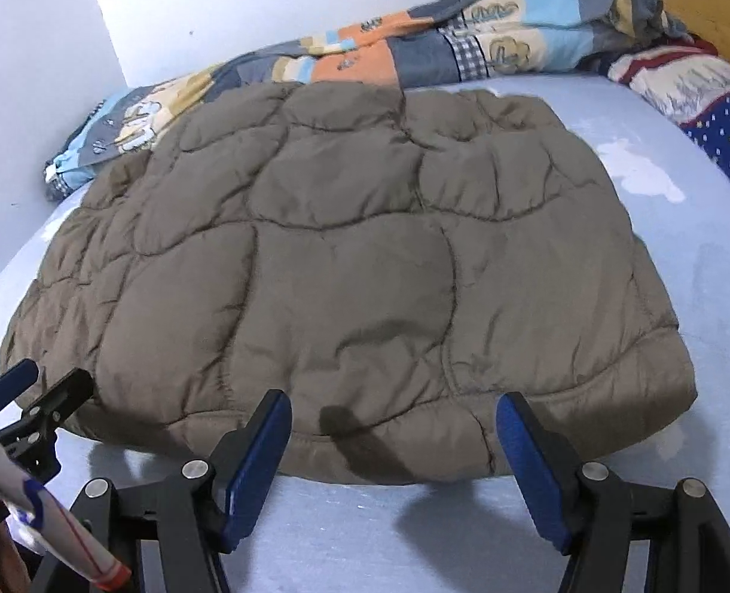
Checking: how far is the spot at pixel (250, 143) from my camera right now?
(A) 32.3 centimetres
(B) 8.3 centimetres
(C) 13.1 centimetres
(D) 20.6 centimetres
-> (D) 20.6 centimetres
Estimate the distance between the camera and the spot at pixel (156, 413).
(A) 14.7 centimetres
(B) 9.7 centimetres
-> (A) 14.7 centimetres
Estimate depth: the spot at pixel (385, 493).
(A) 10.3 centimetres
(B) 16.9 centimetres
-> (B) 16.9 centimetres
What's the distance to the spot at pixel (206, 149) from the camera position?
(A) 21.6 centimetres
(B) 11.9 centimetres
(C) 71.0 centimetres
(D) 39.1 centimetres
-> (A) 21.6 centimetres
